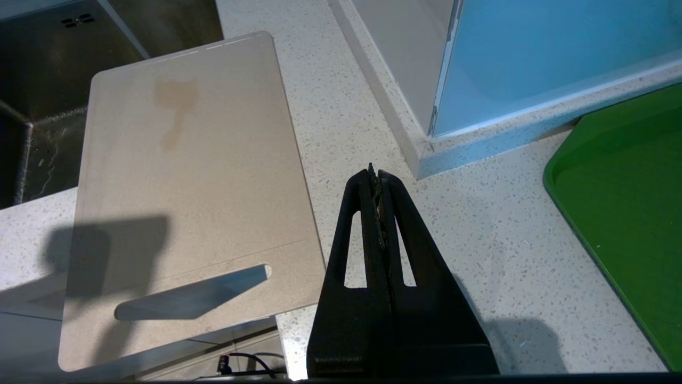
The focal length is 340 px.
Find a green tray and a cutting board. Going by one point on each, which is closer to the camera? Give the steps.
Green tray: pixel (628, 214), depth ~ 31.4 cm
Cutting board: pixel (180, 186), depth ~ 38.2 cm
Compare the depths: 31.4 < 38.2
Closer to the camera: green tray
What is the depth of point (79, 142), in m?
0.703
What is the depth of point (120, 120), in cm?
43.4
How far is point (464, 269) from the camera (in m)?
0.309
